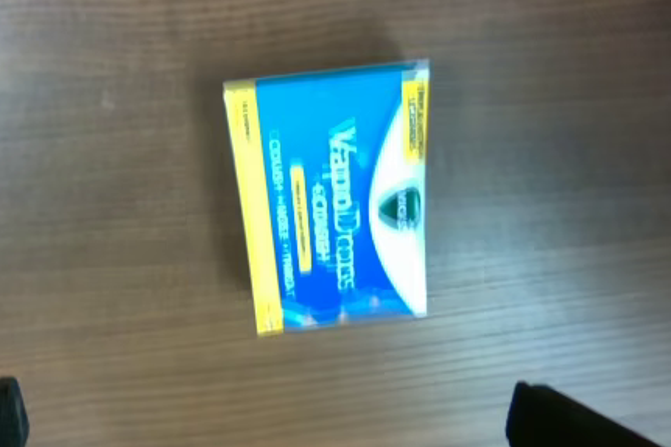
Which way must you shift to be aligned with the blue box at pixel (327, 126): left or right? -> right
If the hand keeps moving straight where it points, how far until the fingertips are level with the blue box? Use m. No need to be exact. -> 0.12 meters
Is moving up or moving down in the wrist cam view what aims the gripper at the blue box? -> up
